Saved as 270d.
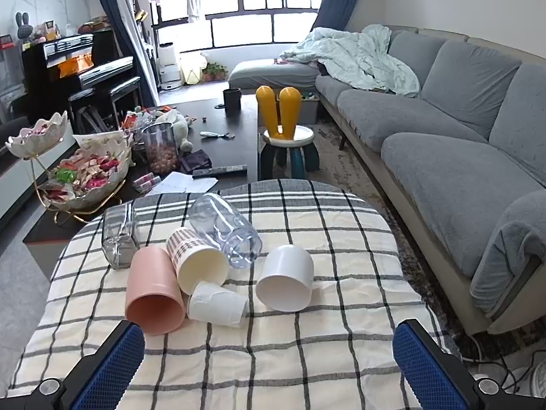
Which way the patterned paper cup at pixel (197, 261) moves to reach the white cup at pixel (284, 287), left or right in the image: right.
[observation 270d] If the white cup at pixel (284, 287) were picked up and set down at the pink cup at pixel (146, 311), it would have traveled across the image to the left.
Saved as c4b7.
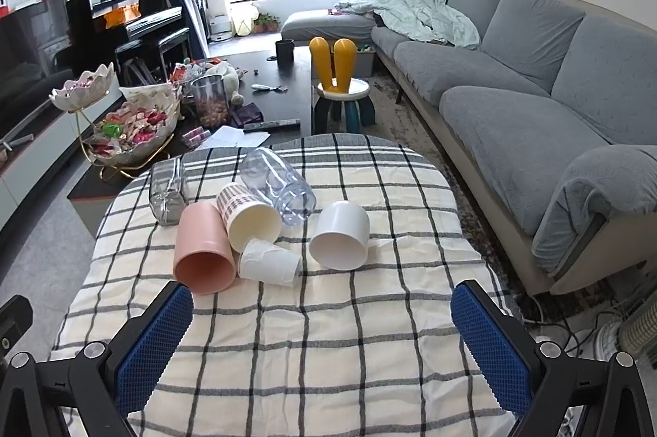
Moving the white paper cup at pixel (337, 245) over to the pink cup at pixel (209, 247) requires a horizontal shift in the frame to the left.
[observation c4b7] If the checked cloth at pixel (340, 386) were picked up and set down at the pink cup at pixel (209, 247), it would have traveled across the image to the left.
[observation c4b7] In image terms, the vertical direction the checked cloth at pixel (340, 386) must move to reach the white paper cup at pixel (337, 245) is up.
